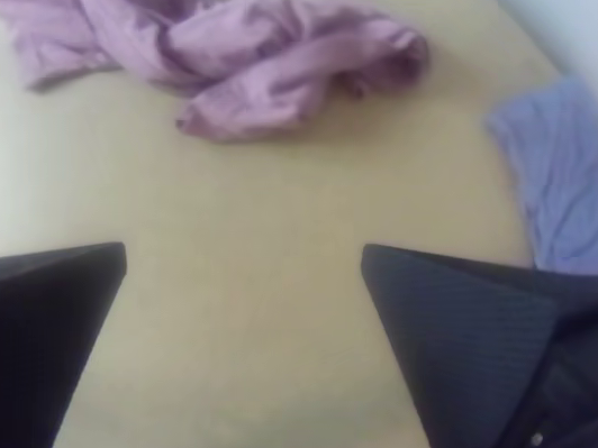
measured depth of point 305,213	32.9 cm
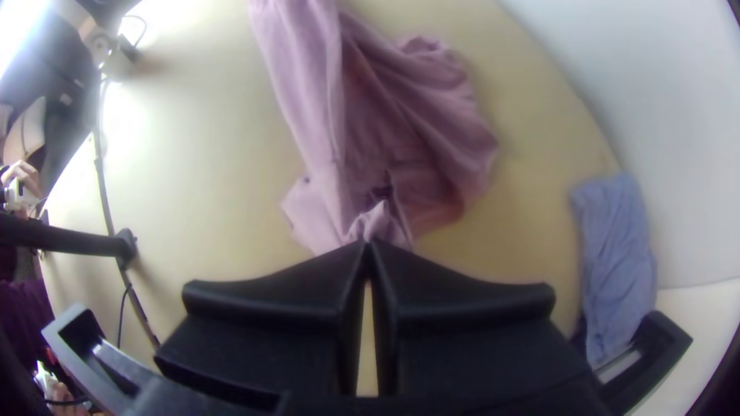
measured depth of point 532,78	35.0 cm
